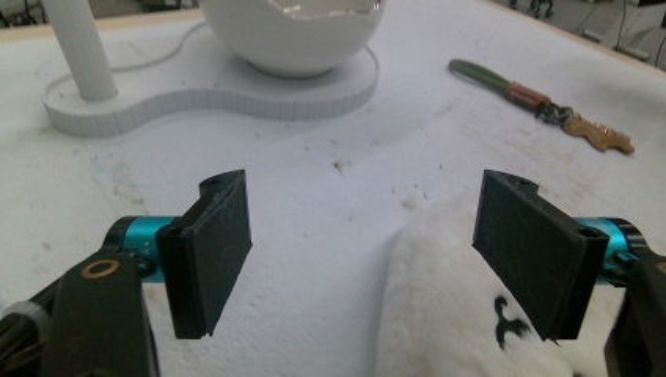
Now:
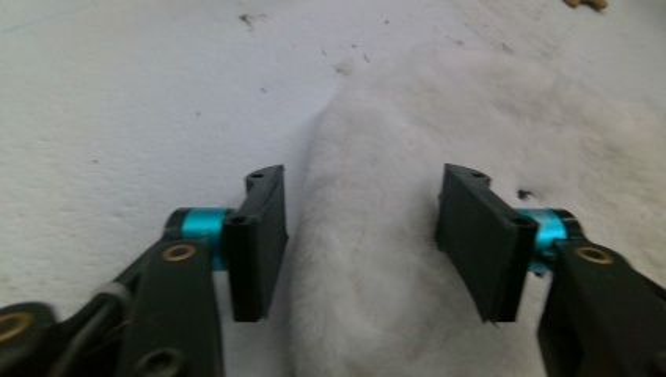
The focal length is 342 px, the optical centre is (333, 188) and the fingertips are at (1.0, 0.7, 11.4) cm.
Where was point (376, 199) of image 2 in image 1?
[434, 297]
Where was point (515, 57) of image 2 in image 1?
[550, 195]
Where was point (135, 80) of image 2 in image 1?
[264, 209]
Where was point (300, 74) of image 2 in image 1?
[376, 208]
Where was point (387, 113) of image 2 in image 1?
[441, 237]
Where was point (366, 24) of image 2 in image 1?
[425, 169]
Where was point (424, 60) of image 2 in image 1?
[472, 199]
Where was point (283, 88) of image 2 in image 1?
[363, 218]
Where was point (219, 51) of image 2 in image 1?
[319, 189]
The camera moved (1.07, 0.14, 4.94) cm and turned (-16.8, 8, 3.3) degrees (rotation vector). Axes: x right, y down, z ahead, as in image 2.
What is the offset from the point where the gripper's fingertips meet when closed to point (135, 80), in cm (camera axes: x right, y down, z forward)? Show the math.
Same point in image 1: (264, 209)
Lens distortion: small
Without the rotation = (264, 209) rotated by (16.8, -8, -3.3) degrees = (208, 112)
Disparity in x = 208 - 135 = 73 px
Pixels from centre = 208 - 333 = -125 px
Depth = (focal length × move right - pixels from centre × move ahead) / disparity = (342 × 1.07 - (-125) × 4.94) / 73 = (365.94 - (-617.5)) / 73 = 983.44 / 73 = 13.5 cm
Right of the camera = (x - centre x) × depth / focal length = (135 - 333) × 13.5 / 342 = -7.8 cm
Down from the camera = (y - centre y) × depth / focal length = (80 - 188) × 13.5 / 342 = -4.3 cm
From the fingertips = (right, down, depth) - fingertips = (-7.8, -4.3, 13.5) - (1.0, 0.7, 11.4) = (-8.8, -5.0, 2.1) cm
Would the fingertips close on that exact spot? no
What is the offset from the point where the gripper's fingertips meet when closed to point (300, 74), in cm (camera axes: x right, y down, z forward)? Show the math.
Same point in image 1: (376, 208)
Lens distortion: small
Without the rotation = (376, 208) rotated by (16.8, -8, -3.3) degrees = (326, 105)
Disparity in y = 105 - 74 = 31 px
Pixels from centre = 105 - 188 = -83 px
Depth = (focal length × move down - pixels from centre × move ahead) / disparity = (342 × 0.14 - (-83) × 4.94) / 31 = (47.88 - (-410.02)) / 31 = 457.9 / 31 = 14.8 cm
Right of the camera = (x - centre x) × depth / focal length = (300 - 333) × 14.8 / 342 = -1.4 cm
Down from the camera = (y - centre y) × depth / focal length = (74 - 188) × 14.8 / 342 = -4.9 cm
From the fingertips = (right, down, depth) - fingertips = (-1.4, -4.9, 14.8) - (1.0, 0.7, 11.4) = (-2.4, -5.6, 3.4) cm
Would the fingertips close on that exact spot? no
